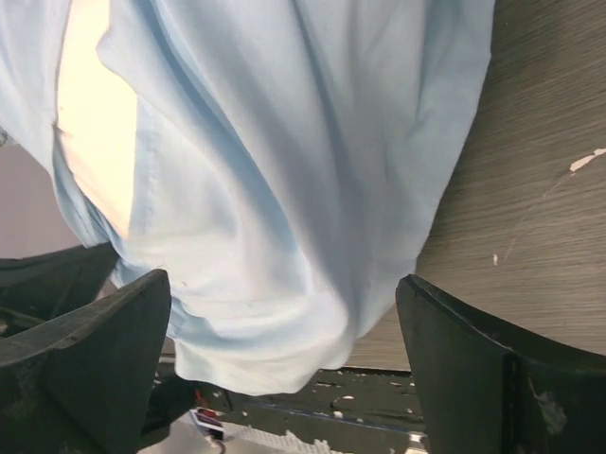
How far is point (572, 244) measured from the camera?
0.862 ft

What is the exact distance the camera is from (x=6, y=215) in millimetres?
756

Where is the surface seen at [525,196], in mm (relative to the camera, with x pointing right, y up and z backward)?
(145, 20, -271)

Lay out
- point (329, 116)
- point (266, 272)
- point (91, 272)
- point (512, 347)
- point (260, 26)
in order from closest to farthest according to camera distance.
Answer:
point (512, 347), point (260, 26), point (329, 116), point (266, 272), point (91, 272)

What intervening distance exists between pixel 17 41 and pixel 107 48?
0.087 m

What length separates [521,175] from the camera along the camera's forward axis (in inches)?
10.59

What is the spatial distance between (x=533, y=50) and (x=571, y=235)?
115 millimetres

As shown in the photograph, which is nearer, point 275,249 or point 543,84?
point 275,249

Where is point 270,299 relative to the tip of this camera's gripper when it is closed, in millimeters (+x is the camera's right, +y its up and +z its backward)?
(-10, -20, -74)

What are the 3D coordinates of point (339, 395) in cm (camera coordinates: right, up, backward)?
(4.0, -18.4, -44.5)

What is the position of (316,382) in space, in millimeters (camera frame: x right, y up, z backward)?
(15, -177, -463)

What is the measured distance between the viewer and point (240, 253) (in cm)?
21.0

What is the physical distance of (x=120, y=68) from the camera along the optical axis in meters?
0.175

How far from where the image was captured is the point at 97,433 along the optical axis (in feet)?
0.298

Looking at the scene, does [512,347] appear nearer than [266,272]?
Yes

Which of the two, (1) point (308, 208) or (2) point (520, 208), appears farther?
(2) point (520, 208)

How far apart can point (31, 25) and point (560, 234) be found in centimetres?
33.1

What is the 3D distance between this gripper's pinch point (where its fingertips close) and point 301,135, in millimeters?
68

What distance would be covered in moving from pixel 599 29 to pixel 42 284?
0.407 meters

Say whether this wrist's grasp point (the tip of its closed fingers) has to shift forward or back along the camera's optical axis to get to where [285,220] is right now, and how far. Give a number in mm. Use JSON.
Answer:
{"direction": "forward", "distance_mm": 47}

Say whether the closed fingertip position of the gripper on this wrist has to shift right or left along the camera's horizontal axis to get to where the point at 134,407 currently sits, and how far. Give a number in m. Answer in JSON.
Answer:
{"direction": "left", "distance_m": 0.040}

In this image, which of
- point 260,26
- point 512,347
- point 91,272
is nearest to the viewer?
point 512,347

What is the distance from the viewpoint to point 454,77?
8.58 inches

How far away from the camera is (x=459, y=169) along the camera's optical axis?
11.52 inches

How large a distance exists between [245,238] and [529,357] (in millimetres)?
146

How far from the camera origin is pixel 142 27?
0.539ft

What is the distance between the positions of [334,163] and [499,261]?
0.557ft
